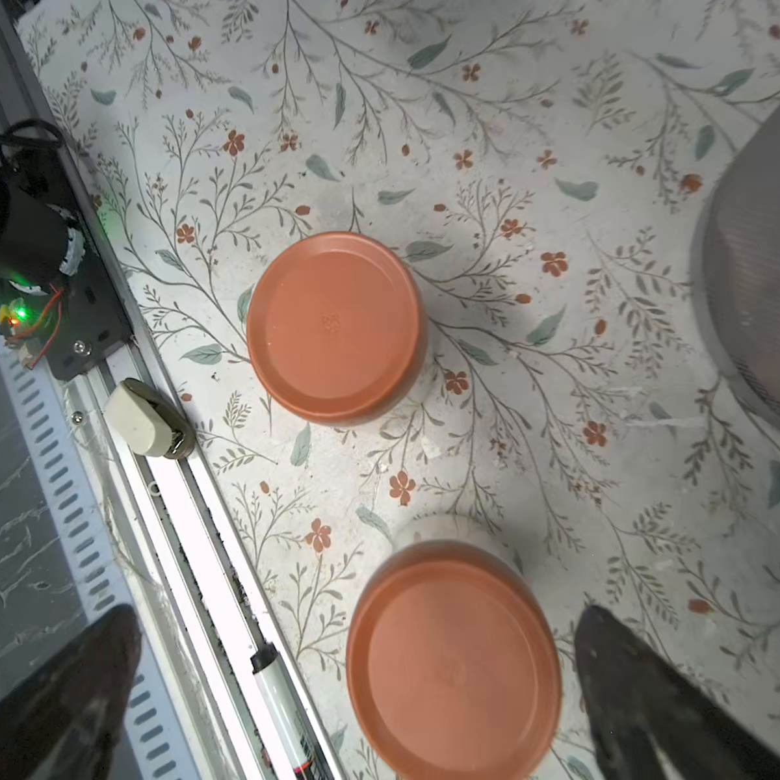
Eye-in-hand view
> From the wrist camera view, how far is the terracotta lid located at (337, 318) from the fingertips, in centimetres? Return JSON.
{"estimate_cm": 12.7}
